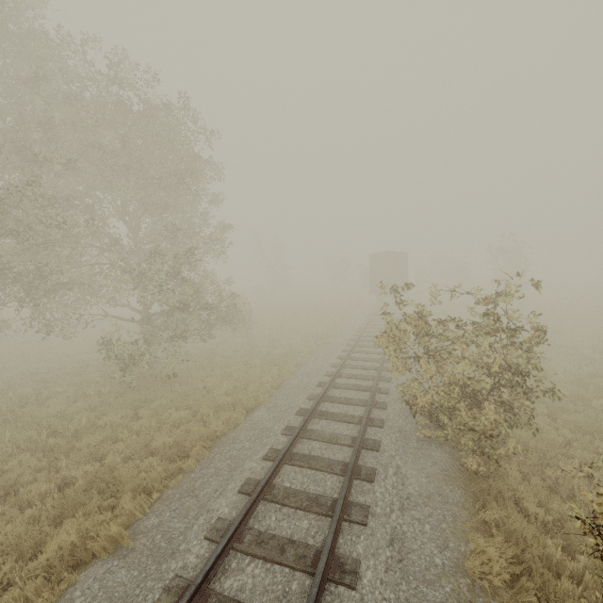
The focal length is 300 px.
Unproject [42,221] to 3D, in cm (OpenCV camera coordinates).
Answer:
(-743, -229, 866)

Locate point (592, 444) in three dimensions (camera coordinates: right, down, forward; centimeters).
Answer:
(713, 350, 740)

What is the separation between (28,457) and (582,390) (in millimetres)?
16196

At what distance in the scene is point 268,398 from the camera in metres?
10.6

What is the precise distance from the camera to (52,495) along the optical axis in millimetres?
6543

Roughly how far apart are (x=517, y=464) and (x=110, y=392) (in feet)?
43.5

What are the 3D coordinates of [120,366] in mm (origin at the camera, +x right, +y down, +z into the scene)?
(-6800, 2455, 11305)

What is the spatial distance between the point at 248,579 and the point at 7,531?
5.02m

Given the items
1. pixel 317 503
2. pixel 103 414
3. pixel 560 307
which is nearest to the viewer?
pixel 317 503

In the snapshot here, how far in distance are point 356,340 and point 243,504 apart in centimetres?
1098

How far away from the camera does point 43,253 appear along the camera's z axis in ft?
35.2

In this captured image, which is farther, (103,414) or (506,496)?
(103,414)

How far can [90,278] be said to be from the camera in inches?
460

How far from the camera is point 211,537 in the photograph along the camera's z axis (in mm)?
4922

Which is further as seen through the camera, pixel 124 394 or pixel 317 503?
pixel 124 394

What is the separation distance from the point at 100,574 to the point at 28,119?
1385cm

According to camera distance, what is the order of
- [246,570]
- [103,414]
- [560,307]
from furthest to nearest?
1. [560,307]
2. [103,414]
3. [246,570]

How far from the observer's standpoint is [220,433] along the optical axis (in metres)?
8.96

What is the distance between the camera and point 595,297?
3022cm

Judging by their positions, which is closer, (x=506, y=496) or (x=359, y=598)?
(x=359, y=598)

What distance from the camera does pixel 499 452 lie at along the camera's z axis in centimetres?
602

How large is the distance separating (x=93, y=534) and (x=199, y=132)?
12.9 meters
